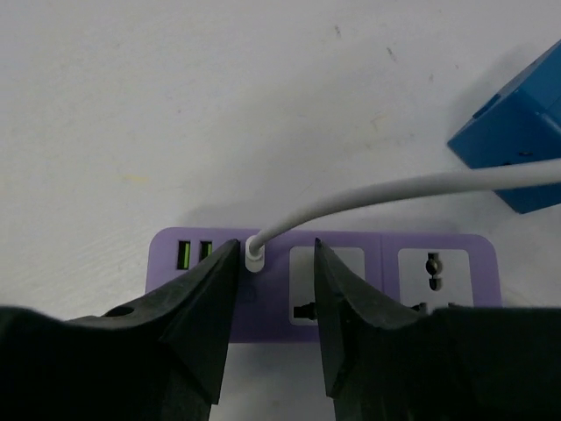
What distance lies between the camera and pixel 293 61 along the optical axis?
0.210m

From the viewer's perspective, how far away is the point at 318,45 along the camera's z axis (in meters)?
0.214

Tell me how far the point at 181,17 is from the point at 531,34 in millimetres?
230

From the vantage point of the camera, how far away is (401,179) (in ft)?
0.647

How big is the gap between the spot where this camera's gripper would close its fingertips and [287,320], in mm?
34

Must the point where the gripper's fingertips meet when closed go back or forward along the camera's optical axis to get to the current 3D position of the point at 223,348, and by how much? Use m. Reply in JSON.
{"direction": "back", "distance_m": 0.026}

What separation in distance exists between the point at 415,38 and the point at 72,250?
0.238 meters

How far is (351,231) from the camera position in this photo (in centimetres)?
18.8

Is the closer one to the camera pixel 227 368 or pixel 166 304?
pixel 166 304

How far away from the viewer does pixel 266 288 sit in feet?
0.521

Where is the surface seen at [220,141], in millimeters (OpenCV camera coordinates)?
(-38, -38, 194)

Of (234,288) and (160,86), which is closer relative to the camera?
(234,288)

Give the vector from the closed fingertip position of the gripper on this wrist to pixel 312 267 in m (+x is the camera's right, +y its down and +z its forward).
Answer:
(0.017, 0.010, 0.015)

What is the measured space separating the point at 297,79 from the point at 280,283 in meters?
0.122

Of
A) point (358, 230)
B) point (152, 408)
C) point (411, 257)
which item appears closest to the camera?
point (152, 408)

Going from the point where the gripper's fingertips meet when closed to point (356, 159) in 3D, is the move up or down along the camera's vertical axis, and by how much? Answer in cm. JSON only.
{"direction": "up", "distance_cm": 4.7}

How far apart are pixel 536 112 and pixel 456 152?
2.15 inches

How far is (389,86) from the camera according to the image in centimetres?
21.1

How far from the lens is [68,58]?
19.9 centimetres

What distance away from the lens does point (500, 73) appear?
22.0cm

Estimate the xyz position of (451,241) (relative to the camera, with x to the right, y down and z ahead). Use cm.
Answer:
(8.3, 1.7, 17.2)

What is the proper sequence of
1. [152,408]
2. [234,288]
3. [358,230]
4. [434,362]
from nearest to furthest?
[434,362]
[152,408]
[234,288]
[358,230]

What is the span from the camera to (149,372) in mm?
61

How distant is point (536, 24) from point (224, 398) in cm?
30.0

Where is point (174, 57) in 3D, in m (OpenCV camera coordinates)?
(-0.067, -0.090, 0.204)

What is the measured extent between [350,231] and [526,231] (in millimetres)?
110

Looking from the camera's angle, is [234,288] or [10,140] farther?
[10,140]
